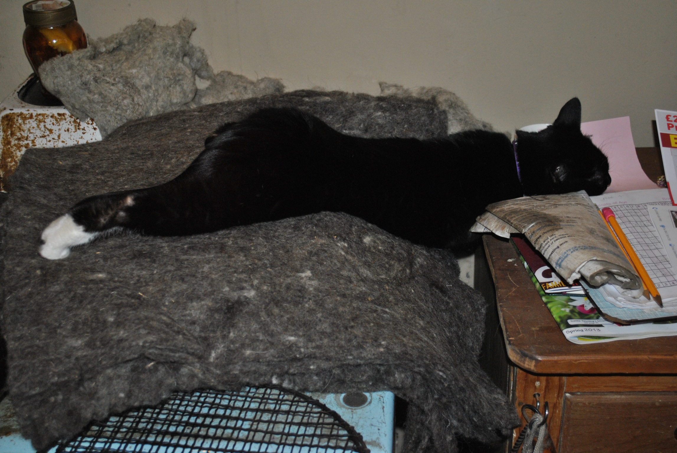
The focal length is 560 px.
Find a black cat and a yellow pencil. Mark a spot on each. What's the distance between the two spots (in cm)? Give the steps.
Black cat: at (344, 179), depth ≈ 76.9 cm
Yellow pencil: at (631, 254), depth ≈ 72.8 cm
Gap across the image ≈ 38.7 cm
Depth gap = 76.9 - 72.8 = 4.1 cm
Distance = √(gap across the image² + depth gap²) = √(38.7² + 4.1²) = 38.9 cm
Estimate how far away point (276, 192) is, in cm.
73.8
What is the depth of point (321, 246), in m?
0.727
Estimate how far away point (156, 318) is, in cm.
60.9
